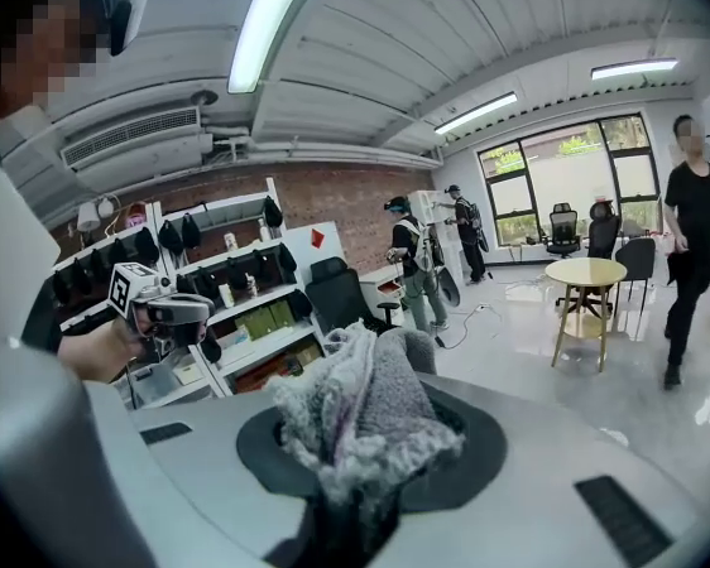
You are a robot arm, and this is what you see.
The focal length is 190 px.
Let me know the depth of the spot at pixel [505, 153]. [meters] 2.81 m
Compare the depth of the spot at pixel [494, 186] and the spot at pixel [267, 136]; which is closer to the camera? The spot at pixel [267, 136]
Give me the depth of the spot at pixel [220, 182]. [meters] 1.89 m
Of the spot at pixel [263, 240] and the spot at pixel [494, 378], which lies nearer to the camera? The spot at pixel [494, 378]
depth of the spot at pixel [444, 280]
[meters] 2.01 m
